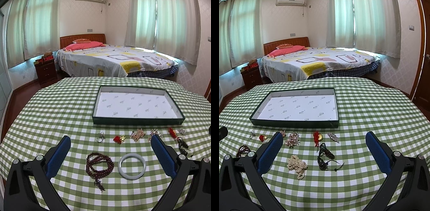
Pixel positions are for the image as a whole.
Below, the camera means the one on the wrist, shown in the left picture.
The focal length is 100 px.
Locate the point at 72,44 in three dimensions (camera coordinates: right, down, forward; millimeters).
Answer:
(-789, -1403, 1893)

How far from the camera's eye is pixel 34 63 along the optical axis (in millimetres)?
1528

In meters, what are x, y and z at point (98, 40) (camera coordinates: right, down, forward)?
(-0.216, -1.885, 2.445)

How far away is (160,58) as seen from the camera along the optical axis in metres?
1.205

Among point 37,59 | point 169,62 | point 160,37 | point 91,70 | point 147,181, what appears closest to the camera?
point 147,181

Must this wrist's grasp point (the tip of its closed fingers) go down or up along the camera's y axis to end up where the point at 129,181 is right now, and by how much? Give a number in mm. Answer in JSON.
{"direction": "down", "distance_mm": 132}

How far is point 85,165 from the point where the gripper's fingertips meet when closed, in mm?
145

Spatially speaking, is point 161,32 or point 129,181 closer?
point 129,181

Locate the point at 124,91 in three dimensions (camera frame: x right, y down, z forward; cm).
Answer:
(9.0, -6.5, 46.1)

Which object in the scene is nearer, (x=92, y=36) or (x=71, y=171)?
(x=71, y=171)

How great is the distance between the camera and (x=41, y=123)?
315mm

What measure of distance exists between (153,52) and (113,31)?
1395 millimetres

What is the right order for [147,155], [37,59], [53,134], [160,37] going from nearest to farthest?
[147,155] < [53,134] < [160,37] < [37,59]

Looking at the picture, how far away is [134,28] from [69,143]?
234.8cm

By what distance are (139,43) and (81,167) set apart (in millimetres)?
2219

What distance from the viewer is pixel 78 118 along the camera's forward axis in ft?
1.108

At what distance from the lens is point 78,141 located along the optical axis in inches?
10.43

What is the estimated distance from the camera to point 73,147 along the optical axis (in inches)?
9.80

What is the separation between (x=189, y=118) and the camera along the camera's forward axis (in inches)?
12.44

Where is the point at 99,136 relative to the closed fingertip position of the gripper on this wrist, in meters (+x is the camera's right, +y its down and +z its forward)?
(-0.025, 0.051, 0.148)

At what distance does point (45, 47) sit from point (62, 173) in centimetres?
248.1

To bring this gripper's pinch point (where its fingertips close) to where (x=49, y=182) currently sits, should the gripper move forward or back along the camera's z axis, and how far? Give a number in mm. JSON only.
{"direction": "back", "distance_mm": 87}

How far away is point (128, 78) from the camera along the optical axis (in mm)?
639

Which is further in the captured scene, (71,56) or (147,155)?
(71,56)

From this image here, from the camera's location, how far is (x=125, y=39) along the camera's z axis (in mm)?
1979

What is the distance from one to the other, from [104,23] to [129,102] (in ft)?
10.124

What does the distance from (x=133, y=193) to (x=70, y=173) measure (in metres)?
0.153
